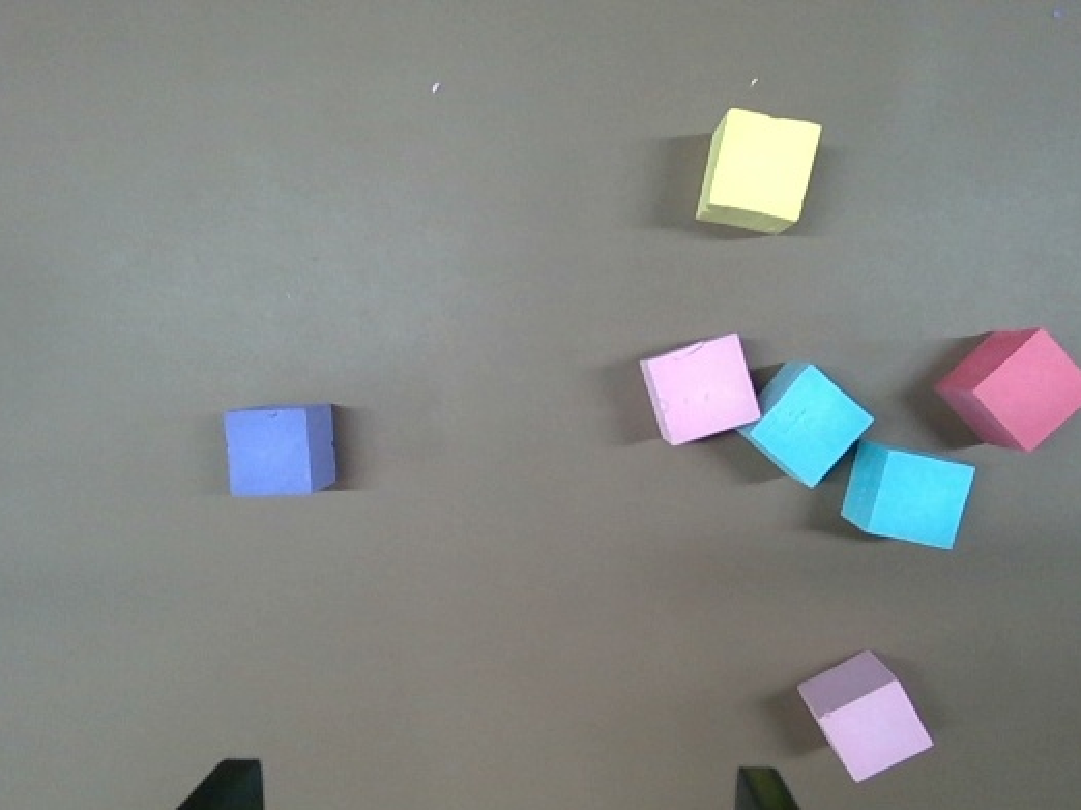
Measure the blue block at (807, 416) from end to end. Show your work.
True size ≈ 6.5 cm
Edge pixels: (770, 459), (836, 384)
Size in the image = √((836 − 770)² + (459 − 384)²) = 100 px
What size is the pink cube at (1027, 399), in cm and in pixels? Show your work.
True size ≈ 8.0 cm
Edge pixels: (977, 346), (1055, 429)
Size in the image = √((1055 − 977)² + (429 − 346)²) = 114 px
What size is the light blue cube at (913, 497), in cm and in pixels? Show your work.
True size ≈ 7.8 cm
Edge pixels: (849, 481), (963, 510)
Size in the image = √((963 − 849)² + (510 − 481)²) = 118 px
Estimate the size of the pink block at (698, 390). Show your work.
True size ≈ 6.6 cm
Edge pixels: (654, 404), (749, 375)
Size in the image = √((749 − 654)² + (404 − 375)²) = 99 px
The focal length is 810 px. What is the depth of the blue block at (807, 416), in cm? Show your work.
Distance from the camera = focal length × true size / size in the image = 810 × 6.5 / 100 = 52.6 cm
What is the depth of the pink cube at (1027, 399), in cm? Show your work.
Distance from the camera = focal length × true size / size in the image = 810 × 8.0 / 114 = 56.8 cm
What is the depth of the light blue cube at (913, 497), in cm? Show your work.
Distance from the camera = focal length × true size / size in the image = 810 × 7.8 / 118 = 53.5 cm
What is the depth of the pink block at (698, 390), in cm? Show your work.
Distance from the camera = focal length × true size / size in the image = 810 × 6.6 / 99 = 54.0 cm
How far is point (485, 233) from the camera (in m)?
0.58
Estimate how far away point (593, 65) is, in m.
0.55
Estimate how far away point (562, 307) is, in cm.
58.6
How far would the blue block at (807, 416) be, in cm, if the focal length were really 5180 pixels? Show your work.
Distance from the camera = focal length × true size / size in the image = 5180 × 6.5 / 100 = 336.7 cm
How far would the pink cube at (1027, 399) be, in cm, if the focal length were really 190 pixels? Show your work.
Distance from the camera = focal length × true size / size in the image = 190 × 8.0 / 114 = 13.3 cm
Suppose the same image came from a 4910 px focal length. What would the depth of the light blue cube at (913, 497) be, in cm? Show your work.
Distance from the camera = focal length × true size / size in the image = 4910 × 7.8 / 118 = 324.6 cm
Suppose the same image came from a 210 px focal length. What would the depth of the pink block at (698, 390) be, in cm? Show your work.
Distance from the camera = focal length × true size / size in the image = 210 × 6.6 / 99 = 14.0 cm
